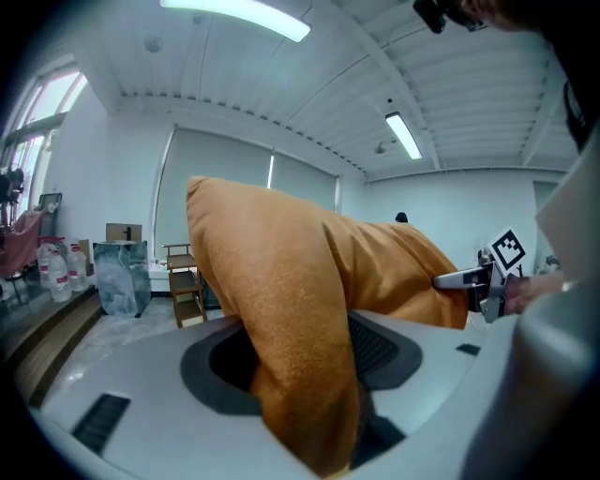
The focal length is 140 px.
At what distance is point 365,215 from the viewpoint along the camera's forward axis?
3.791 meters

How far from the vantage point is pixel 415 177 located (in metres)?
2.667

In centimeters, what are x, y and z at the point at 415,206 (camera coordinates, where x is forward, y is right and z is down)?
(270.3, 268.2, -82.2)

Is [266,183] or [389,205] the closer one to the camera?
[266,183]

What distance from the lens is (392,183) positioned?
3165 mm

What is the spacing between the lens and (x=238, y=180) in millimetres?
2178

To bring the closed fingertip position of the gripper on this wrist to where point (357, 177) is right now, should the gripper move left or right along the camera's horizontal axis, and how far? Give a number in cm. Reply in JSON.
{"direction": "right", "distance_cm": 158.1}

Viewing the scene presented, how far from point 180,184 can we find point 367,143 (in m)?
3.399

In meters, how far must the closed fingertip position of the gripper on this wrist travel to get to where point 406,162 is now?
3.990

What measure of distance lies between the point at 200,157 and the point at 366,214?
403.2 cm

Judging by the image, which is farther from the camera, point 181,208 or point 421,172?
point 421,172

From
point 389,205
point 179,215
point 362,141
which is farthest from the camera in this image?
point 389,205

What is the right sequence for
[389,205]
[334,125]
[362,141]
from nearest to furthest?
[334,125] < [362,141] < [389,205]

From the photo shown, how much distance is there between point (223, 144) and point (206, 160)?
41.0cm

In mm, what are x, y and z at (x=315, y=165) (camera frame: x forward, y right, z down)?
(2998, 349, -1757)

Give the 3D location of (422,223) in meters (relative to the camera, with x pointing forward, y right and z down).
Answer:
(2.591, 2.744, -0.415)

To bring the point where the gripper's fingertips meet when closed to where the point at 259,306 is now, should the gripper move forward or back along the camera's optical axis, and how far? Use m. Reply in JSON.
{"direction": "back", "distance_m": 0.034}

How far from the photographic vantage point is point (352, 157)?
9.625 feet

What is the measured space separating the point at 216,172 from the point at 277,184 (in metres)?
1.108

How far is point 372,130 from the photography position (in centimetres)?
192.0

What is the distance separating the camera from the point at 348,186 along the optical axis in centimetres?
340.5

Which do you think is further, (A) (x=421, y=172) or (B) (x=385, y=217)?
(B) (x=385, y=217)

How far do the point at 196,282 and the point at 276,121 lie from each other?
2.740 m

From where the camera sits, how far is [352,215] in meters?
3.572

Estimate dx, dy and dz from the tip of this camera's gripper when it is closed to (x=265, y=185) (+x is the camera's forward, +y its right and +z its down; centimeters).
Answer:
(234.8, -64.1, -110.1)

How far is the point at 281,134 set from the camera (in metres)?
2.193

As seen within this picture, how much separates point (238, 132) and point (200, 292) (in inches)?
97.46
